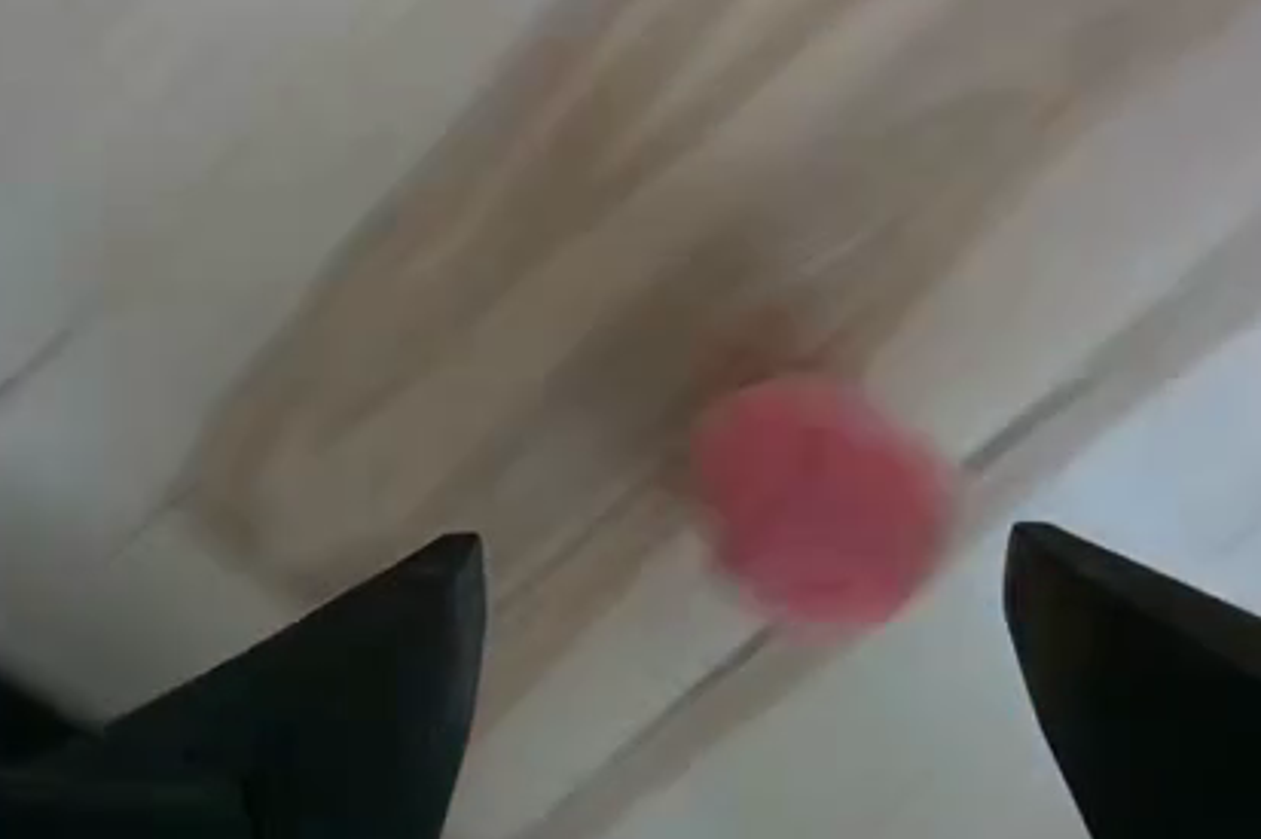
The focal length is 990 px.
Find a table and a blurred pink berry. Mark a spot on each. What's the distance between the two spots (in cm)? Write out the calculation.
Table: pixel (123, 117), depth ≈ 10.4 cm
Blurred pink berry: pixel (819, 495), depth ≈ 11.7 cm
Gap across the image ≈ 8.6 cm
Depth gap = 11.7 - 10.4 = 1.3 cm
Straight-line distance = √(gap across the image² + depth gap²) = √(8.6² + 1.3²) = 8.7 cm
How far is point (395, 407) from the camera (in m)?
0.120
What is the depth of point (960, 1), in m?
0.112
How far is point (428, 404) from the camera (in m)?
0.121
